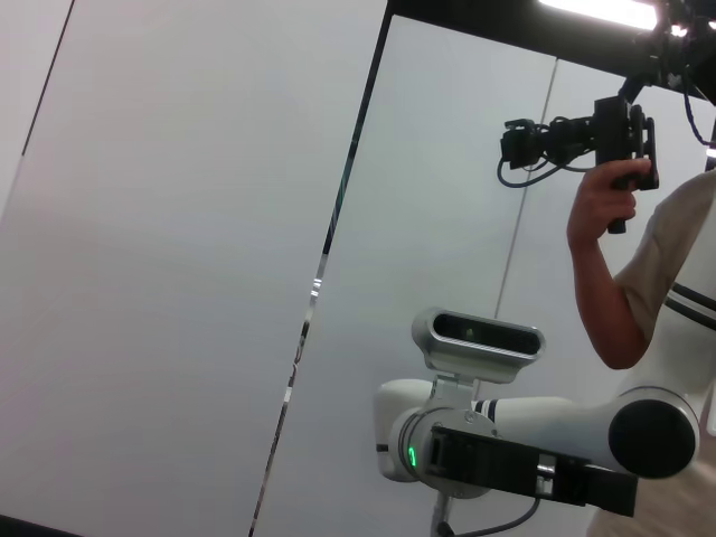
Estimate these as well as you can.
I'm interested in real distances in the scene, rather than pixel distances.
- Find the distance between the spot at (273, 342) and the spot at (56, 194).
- ~34 cm
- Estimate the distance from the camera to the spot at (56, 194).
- ~88 cm
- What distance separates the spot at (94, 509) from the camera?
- ~89 cm
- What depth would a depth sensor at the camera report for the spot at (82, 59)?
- ~88 cm
